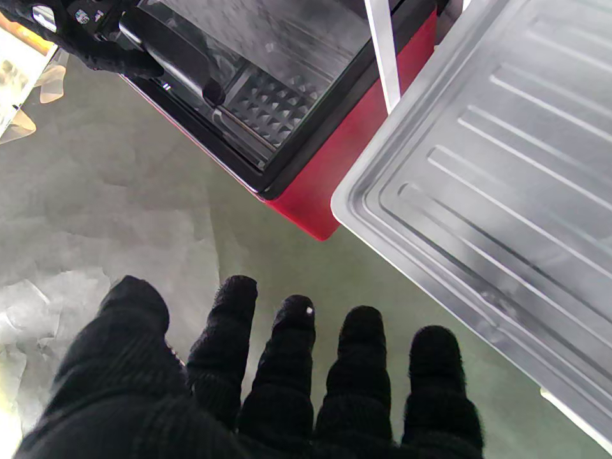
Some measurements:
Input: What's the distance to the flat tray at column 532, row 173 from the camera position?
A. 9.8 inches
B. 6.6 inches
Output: B. 6.6 inches
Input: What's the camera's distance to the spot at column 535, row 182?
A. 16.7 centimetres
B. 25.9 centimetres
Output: A. 16.7 centimetres
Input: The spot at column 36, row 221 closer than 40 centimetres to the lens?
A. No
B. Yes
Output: A. No
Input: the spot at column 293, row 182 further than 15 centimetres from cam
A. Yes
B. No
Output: A. Yes
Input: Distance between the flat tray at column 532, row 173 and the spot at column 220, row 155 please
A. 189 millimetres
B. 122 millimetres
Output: A. 189 millimetres
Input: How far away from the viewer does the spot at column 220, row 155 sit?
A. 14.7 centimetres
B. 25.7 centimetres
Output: B. 25.7 centimetres
